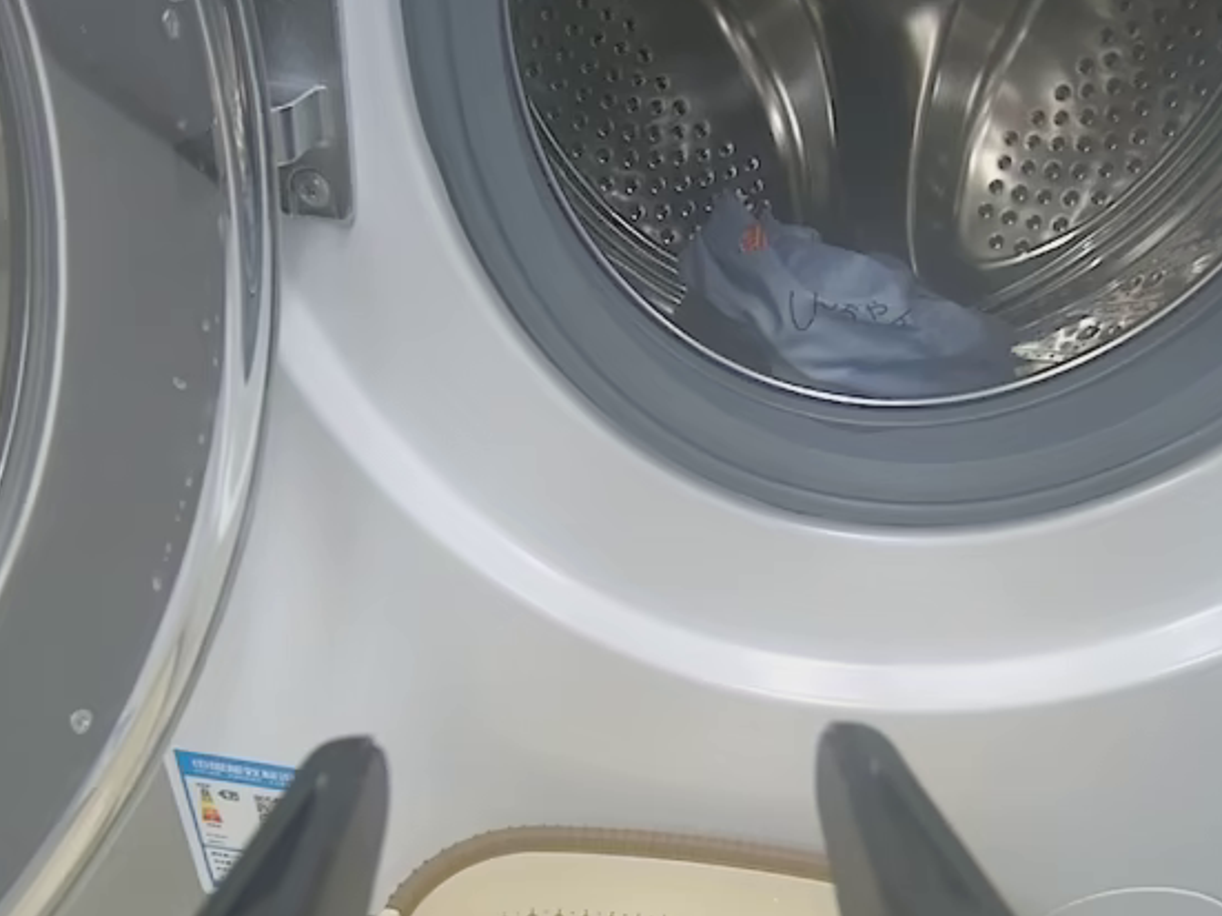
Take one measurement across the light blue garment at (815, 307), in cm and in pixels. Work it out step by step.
Real size ~ 14.7 cm
Edges: (687, 254), (996, 383)
Size in the image = sqrt((996 - 687)**2 + (383 - 254)**2) = 335 px
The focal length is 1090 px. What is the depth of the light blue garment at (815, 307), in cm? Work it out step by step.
Depth = focal length * real size / size in the image = 1090 * 14.7 / 335 = 47.8 cm
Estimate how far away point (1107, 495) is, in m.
0.391
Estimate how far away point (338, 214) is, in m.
0.344
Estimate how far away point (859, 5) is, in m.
0.597
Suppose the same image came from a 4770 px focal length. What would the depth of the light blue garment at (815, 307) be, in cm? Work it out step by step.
Depth = focal length * real size / size in the image = 4770 * 14.7 / 335 = 209.3 cm
